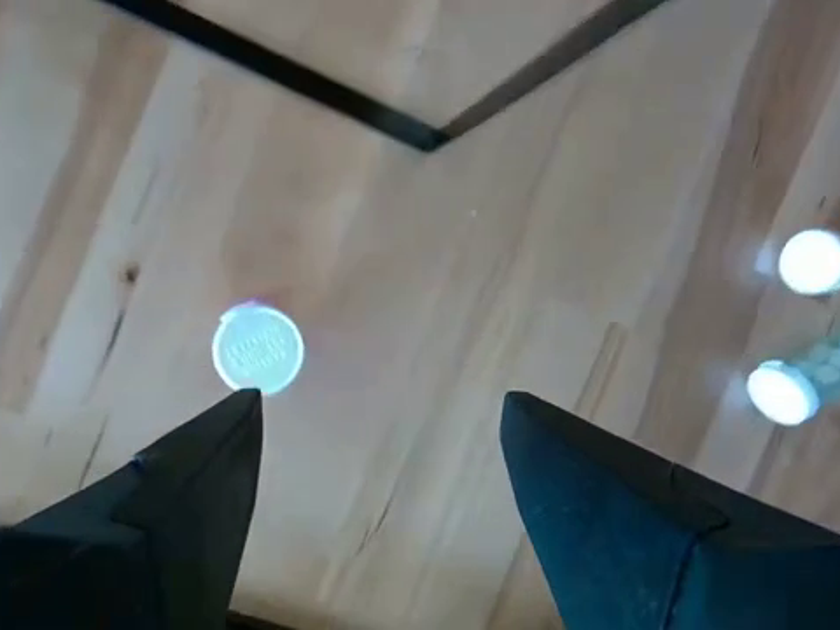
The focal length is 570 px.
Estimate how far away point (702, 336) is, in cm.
25.2
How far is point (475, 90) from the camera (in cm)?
22.5
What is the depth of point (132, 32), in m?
0.204
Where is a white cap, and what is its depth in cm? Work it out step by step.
Pixel: (258, 340)
Edge pixels: (214, 340), (304, 356)
Size in the image = √((304 - 214)² + (356 - 340)²) = 91 px
Actual size ≈ 2.7 cm
Distance from the camera = focal length · actual size / size in the image = 570 · 2.7 / 91 = 16.9 cm
